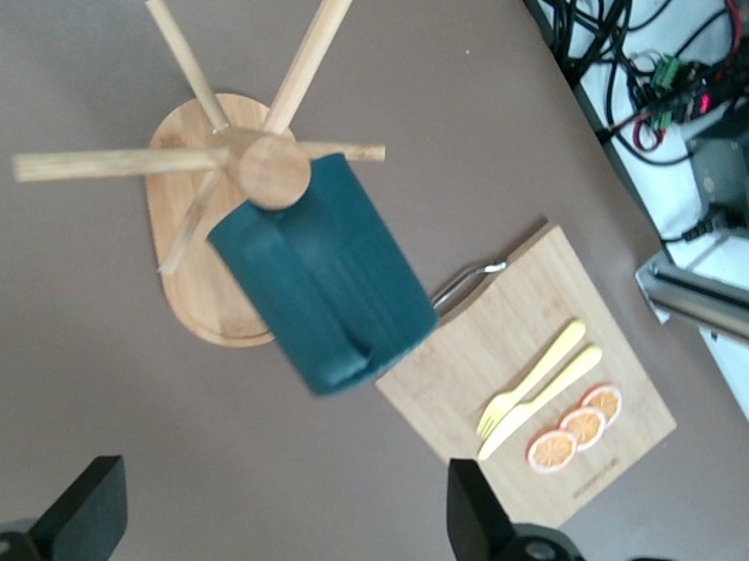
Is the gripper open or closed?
The gripper is open, with its two black fingers spread wide apart.
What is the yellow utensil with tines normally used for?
Picking up and eating food
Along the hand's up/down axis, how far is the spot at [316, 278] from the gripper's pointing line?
58 millimeters up
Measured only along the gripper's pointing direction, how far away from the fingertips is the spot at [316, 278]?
72 millimeters
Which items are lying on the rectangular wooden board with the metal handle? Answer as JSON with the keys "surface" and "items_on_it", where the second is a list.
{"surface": "rectangular wooden board with metal handle", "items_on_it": ["yellow fork", "yellow knife", "three citrus slices"]}
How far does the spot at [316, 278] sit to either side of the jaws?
9 millimeters to the right
